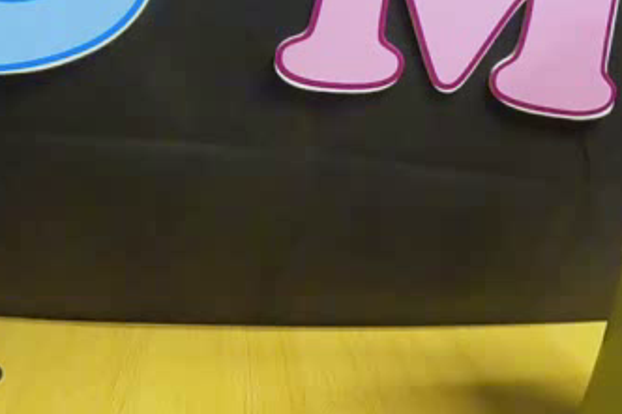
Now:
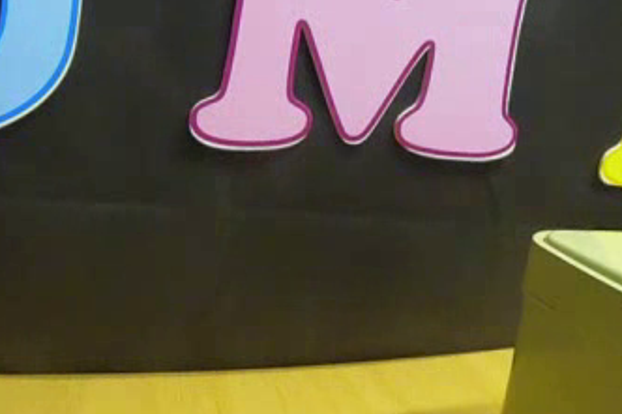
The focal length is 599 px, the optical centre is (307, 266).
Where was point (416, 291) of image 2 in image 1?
[502, 255]
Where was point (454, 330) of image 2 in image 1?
[542, 296]
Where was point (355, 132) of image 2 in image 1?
[448, 80]
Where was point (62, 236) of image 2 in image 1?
[135, 178]
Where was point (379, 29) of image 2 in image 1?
out of view
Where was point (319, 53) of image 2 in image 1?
out of view
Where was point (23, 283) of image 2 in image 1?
[91, 226]
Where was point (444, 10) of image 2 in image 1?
out of view
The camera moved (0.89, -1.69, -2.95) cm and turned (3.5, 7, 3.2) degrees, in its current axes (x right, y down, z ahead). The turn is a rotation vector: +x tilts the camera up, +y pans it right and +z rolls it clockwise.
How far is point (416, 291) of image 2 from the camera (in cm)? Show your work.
Same point in image 1: (502, 255)
Lens distortion: too large to triangulate
Depth by eye ≈ 68.5 cm
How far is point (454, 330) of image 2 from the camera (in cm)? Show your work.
Same point in image 1: (542, 296)
Lens distortion: too large to triangulate
Depth by eye ≈ 74.1 cm
